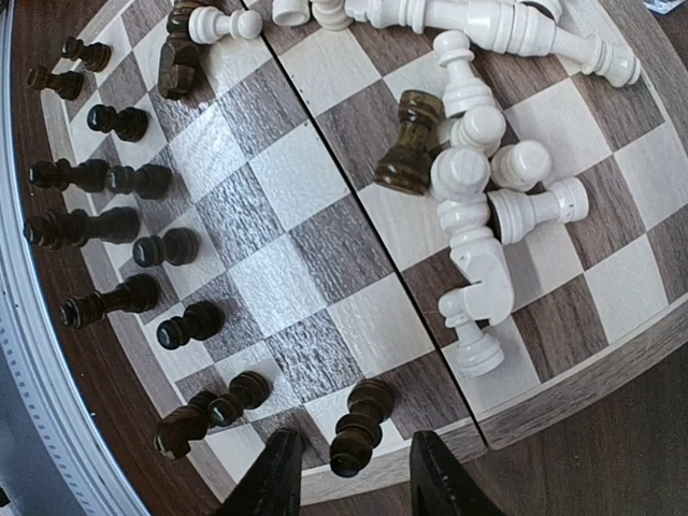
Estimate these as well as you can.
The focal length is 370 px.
1. How far does the camera sit from the point at x=447, y=261?
Looks like 118 mm.
2. How far does the camera sit from the point at x=285, y=85?
Looks like 123 mm.
3. How far does the camera sit from the point at x=569, y=135?
Looks like 104 mm.
4. How far does the camera sit from the point at x=464, y=42?
Looks like 96 mm.
5. How far does the camera sit from the point at x=442, y=278?
Looks like 119 mm.
